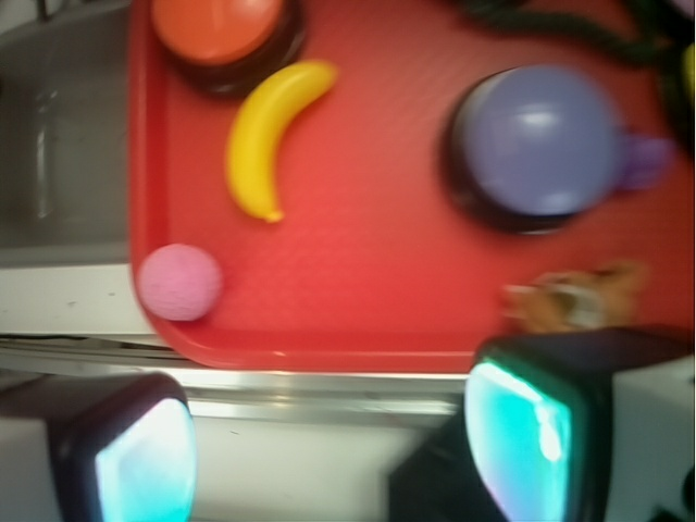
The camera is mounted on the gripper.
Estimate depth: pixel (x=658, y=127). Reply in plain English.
The z-distance from the camera to pixel (x=658, y=127) is 19 centimetres.
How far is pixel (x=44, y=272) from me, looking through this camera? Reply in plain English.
Along the camera's viewing axis, pixel (x=44, y=272) is 23 centimetres out.
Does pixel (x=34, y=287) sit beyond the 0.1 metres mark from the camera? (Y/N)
Y.
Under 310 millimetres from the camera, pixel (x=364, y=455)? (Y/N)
Y.
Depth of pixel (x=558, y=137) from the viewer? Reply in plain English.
Seen from the camera, pixel (x=558, y=137) lies at a depth of 17 centimetres.
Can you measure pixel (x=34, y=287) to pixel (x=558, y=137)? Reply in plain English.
The distance from pixel (x=34, y=287) to pixel (x=558, y=137) is 33 centimetres.
